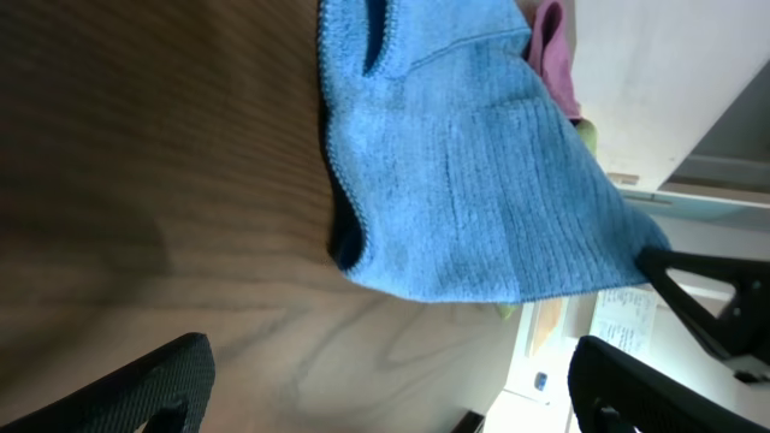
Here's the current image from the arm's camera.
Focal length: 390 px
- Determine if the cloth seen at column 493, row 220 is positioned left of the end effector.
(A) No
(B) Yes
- A
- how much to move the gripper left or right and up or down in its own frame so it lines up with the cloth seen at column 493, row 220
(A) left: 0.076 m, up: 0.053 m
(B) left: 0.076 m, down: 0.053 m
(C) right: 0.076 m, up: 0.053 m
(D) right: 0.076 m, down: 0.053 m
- D
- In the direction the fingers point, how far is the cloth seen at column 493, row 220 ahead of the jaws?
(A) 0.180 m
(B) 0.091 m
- A
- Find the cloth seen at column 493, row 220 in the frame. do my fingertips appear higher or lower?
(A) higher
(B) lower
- B
